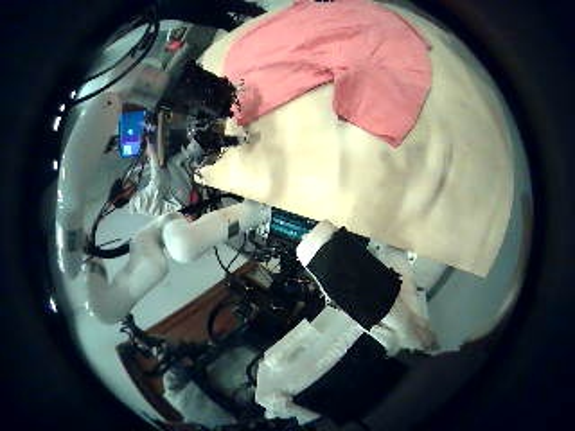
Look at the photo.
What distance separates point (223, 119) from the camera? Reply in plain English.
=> Point (223, 119) sits 260 mm from the camera.
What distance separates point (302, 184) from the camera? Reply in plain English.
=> Point (302, 184) sits 329 mm from the camera.
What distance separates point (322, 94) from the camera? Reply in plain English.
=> Point (322, 94) sits 229 mm from the camera.
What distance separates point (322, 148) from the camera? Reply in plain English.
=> Point (322, 148) sits 274 mm from the camera.
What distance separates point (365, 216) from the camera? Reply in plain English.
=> Point (365, 216) sits 266 mm from the camera.
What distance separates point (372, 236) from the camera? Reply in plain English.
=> Point (372, 236) sits 267 mm from the camera.
